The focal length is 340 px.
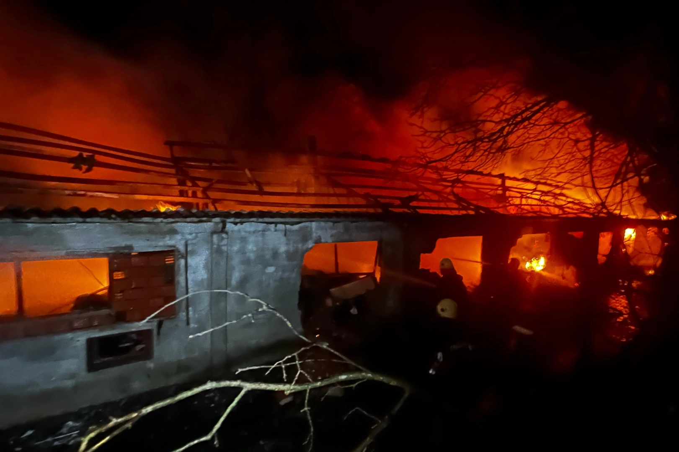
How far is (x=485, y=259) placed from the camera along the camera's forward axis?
1282cm

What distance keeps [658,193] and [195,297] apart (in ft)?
33.0

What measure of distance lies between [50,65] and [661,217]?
1945 cm

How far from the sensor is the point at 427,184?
42.6 feet

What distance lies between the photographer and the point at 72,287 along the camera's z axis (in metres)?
9.91

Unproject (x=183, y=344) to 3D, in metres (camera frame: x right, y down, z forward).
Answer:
(-3.31, 2.52, 7.25)

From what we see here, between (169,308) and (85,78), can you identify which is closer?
(169,308)

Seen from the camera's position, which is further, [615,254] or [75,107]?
[615,254]

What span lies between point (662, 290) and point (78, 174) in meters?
18.0

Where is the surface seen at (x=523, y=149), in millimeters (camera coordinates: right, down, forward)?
(7927, -3288, 14664)

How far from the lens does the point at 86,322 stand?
6.39 m

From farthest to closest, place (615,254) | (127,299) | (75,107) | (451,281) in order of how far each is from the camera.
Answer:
(615,254)
(75,107)
(451,281)
(127,299)

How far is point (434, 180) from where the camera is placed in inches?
490

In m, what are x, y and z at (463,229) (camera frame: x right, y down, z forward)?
(4.22, 0.12, 11.66)

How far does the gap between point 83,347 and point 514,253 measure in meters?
17.3

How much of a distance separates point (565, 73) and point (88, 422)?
11197mm

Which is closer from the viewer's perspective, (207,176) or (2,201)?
(2,201)

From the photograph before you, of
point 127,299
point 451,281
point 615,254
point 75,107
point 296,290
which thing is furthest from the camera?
point 615,254

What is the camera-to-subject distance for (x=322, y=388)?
23.7 feet

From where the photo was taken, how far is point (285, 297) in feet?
27.4

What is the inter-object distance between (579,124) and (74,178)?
11.2 metres

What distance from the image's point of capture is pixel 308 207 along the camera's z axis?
1154cm

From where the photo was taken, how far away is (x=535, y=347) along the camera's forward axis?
934 cm
